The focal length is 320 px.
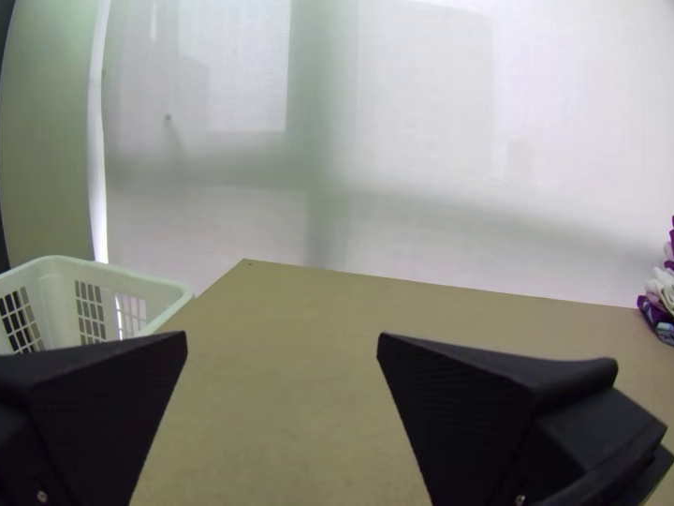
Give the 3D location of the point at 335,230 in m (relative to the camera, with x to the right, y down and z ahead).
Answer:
(-0.002, -0.042, 0.615)

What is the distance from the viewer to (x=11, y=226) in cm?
66.6

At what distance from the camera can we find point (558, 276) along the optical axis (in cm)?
58.7

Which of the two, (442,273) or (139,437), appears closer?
(139,437)

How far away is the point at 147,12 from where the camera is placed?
0.48m

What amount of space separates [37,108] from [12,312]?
0.62 metres

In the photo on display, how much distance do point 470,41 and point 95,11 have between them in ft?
2.89

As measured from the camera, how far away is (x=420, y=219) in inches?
23.42

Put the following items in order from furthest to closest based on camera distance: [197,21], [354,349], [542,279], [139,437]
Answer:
[542,279], [197,21], [354,349], [139,437]

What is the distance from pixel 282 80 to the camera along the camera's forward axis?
0.54 m

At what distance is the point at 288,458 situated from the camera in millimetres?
201

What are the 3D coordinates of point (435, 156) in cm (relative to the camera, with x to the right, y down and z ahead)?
(18.7, -17.6, 56.1)

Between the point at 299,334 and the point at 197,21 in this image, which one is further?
the point at 197,21

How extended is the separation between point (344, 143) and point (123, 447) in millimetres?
573

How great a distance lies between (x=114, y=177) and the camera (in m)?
0.61

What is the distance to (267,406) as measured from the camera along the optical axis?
25.1cm

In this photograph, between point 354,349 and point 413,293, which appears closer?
point 354,349

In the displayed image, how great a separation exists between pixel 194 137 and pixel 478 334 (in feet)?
2.01

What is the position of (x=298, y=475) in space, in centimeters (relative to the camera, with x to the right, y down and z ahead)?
(-2.1, 15.6, 18.7)

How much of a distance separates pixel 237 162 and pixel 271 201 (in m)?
0.10

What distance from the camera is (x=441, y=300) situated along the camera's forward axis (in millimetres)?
502

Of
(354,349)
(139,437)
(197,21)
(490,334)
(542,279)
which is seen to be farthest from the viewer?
(542,279)

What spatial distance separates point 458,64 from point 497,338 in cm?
47.8
